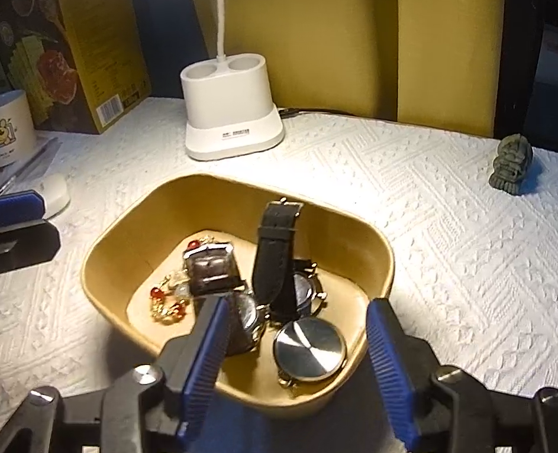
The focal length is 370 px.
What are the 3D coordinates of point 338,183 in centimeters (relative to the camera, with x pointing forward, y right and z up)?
(31.0, 5.2, 3.8)

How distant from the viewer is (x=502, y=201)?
265 millimetres

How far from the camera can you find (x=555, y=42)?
12.87 inches

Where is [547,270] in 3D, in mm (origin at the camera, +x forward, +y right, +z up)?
(209, 193, -35)

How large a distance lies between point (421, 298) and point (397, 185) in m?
0.12

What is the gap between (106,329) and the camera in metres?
0.22

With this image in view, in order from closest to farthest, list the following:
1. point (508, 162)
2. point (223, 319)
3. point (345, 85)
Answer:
1. point (223, 319)
2. point (508, 162)
3. point (345, 85)

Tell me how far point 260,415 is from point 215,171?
0.23m

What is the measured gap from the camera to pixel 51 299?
0.24 m

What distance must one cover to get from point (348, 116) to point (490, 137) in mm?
165

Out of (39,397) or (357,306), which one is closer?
(39,397)

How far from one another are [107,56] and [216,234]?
31.3 centimetres

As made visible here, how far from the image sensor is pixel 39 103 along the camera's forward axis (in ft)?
1.39

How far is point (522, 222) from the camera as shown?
0.802ft

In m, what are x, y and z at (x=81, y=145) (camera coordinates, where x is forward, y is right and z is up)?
(0.416, -0.260, 0.103)

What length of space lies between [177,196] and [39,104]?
1.197 feet

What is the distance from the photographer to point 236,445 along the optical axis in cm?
16.5

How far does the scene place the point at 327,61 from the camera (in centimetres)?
36.0

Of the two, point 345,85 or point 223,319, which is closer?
point 223,319

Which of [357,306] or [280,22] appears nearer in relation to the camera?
[357,306]

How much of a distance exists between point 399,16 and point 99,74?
0.36 meters

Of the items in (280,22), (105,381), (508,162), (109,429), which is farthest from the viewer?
(280,22)

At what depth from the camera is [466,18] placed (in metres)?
0.25
